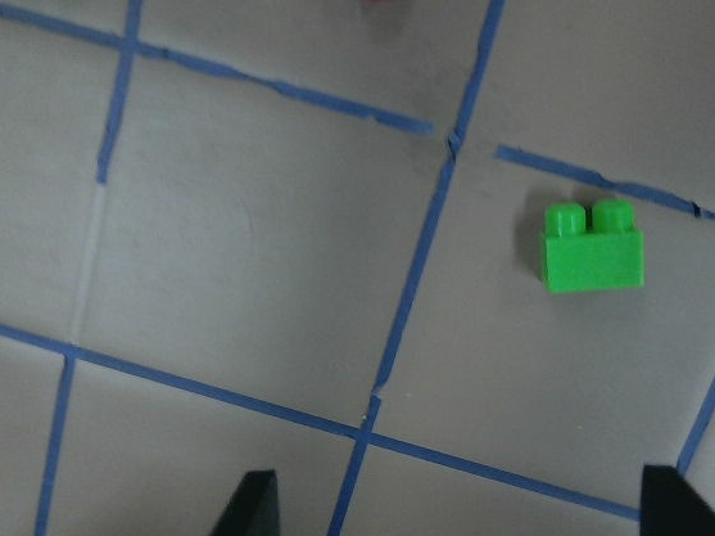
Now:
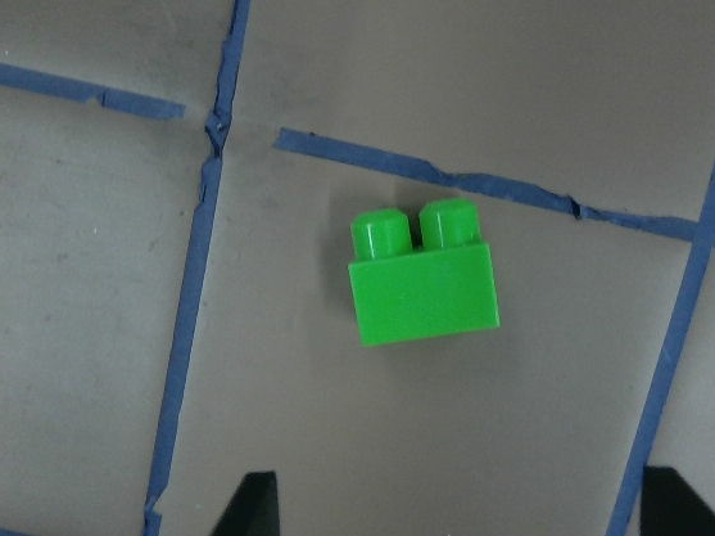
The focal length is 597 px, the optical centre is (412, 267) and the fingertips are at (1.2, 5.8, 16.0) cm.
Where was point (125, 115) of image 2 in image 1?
[392, 129]
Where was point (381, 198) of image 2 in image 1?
[562, 195]
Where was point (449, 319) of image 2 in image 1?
[610, 279]
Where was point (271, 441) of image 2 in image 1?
[465, 353]
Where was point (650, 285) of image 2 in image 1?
out of view
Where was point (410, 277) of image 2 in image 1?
[586, 249]
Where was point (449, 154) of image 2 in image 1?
[613, 168]
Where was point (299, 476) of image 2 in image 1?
[482, 379]
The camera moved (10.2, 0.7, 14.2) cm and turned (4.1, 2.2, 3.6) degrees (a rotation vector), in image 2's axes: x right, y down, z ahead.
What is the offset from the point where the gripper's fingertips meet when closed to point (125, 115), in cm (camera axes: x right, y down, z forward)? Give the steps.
Match in image 1: (392, 129)
Lens distortion: small
Without the rotation = (392, 129) rotated by (-4.1, -2.2, -3.6) degrees = (362, 175)
Disparity in x = 362 - 125 = 237 px
Pixels from centre = 362 - 412 = -50 px
Depth = (focal length * move right - pixels from centre * move ahead) / disparity = (597 * 10.2 - (-50) * 14.2) / 237 = (6089.4 - (-710)) / 237 = 6799.4 / 237 = 28.7 cm
Right of the camera = (x - centre x) * depth / focal length = (125 - 412) * 28.7 / 597 = -13.8 cm
Down from the camera = (y - centre y) * depth / focal length = (115 - 267) * 28.7 / 597 = -7.3 cm
From the fingertips = (right, down, depth) - fingertips = (-13.8, -7.3, 28.7) - (1.2, 5.8, 16.0) = (-15.0, -13.1, 12.7) cm
If I closed now, would that point be between the fingertips? no
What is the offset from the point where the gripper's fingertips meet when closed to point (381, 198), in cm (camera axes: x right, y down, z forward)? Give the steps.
Match in image 1: (562, 195)
Lens distortion: small
Without the rotation = (562, 195) rotated by (-4.1, -2.2, -3.6) degrees = (534, 230)
Disparity in x = 534 - 381 = 153 px
Pixels from centre = 534 - 412 = 122 px
Depth = (focal length * move right - pixels from centre * move ahead) / disparity = (597 * 10.2 - 122 * 14.2) / 153 = (6089.4 - 1732.4) / 153 = 4357 / 153 = 28.5 cm
Right of the camera = (x - centre x) * depth / focal length = (381 - 412) * 28.5 / 597 = -1.5 cm
Down from the camera = (y - centre y) * depth / focal length = (198 - 267) * 28.5 / 597 = -3.3 cm
From the fingertips = (right, down, depth) - fingertips = (-1.5, -3.3, 28.5) - (1.2, 5.8, 16.0) = (-2.7, -9.1, 12.5) cm
If I closed now, would that point be between the fingertips? no
